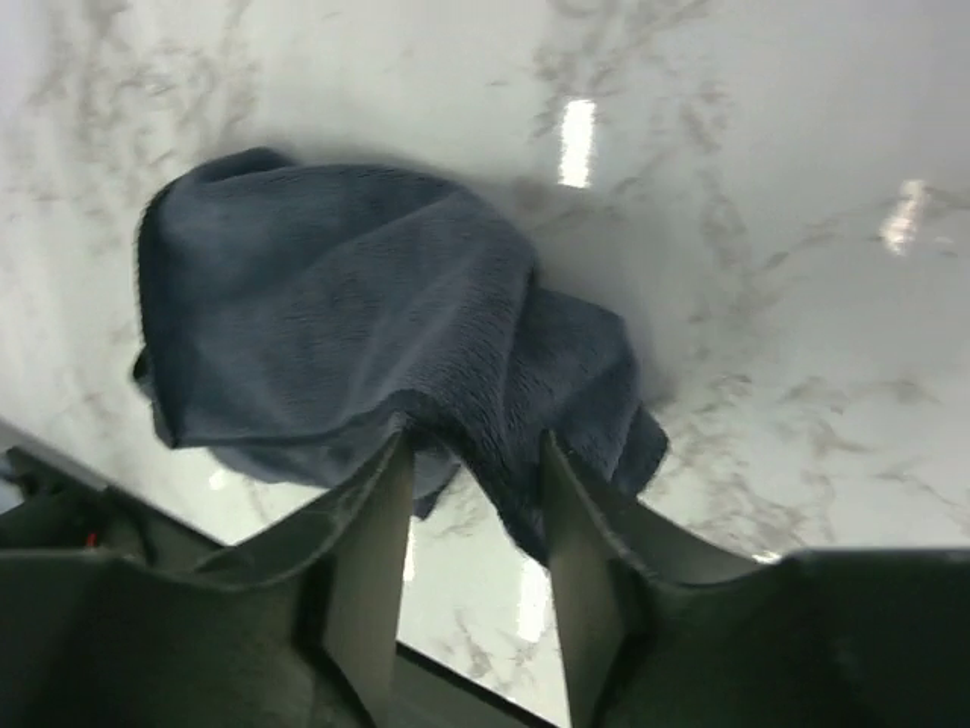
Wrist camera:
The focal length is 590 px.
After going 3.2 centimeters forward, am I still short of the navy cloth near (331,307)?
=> yes
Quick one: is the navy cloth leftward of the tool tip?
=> yes
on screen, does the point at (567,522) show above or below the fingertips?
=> below
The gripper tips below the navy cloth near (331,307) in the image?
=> yes
